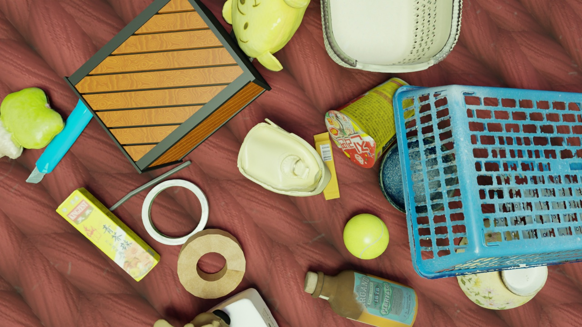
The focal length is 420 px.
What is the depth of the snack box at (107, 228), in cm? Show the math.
Endpoints: (67, 197), (151, 270)
True span ≈ 15.4 cm
Span in pixels = √((151 − 67)² + (270 − 197)²) = 111 px
Distance = focal length × true span / span in pixels = 420 × 15.4 / 111 = 58.3 cm
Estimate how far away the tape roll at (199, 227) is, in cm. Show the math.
Endpoints: (141, 212), (209, 212)
True span ≈ 9.8 cm
Span in pixels = 209 − 141 = 68 px
Distance = focal length × true span / span in pixels = 420 × 9.8 / 68 = 60.5 cm
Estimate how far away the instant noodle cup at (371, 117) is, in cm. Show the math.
Endpoints: (326, 126), (408, 84)
True span ≈ 13.4 cm
Span in pixels = √((408 − 326)² + (126 − 84)²) = 92 px
Distance = focal length × true span / span in pixels = 420 × 13.4 / 92 = 61.2 cm
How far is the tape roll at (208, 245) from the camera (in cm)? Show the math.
Endpoints: (211, 228), (211, 298)
True span ≈ 9.9 cm
Span in pixels = 298 − 228 = 70 px
Distance = focal length × true span / span in pixels = 420 × 9.9 / 70 = 59.4 cm
